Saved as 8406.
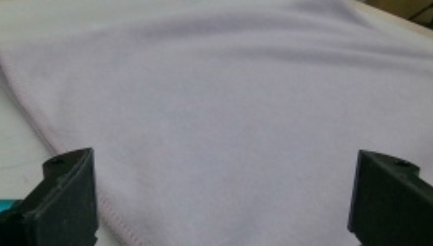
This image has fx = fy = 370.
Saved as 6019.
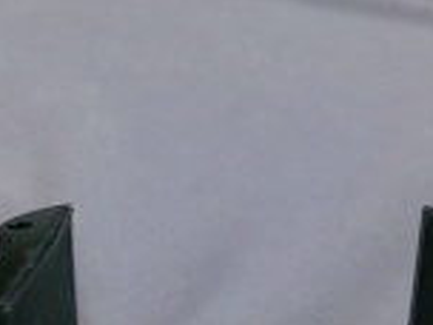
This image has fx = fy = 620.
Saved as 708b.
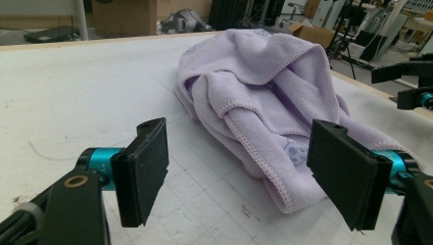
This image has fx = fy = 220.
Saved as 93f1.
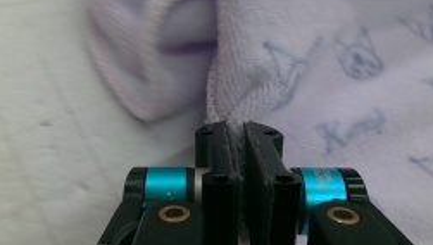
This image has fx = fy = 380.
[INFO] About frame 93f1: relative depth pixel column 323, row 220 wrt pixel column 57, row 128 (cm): -4.7
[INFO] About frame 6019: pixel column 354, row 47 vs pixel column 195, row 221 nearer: pixel column 195, row 221
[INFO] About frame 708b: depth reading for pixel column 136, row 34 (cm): 209.6
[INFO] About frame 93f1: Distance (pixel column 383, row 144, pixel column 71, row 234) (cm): 9.7
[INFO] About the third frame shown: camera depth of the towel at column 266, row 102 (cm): 20.9
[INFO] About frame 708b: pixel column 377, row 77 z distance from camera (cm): 34.9
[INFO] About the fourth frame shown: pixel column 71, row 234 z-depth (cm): 9.8
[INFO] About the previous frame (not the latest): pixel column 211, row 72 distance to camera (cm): 19.7
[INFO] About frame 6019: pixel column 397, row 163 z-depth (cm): 23.8
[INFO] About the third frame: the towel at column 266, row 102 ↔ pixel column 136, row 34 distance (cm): 221.1
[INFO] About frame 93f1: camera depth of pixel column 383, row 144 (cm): 12.0
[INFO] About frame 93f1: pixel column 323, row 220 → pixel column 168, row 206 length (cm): 2.9
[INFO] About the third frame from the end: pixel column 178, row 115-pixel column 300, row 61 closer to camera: pixel column 178, row 115
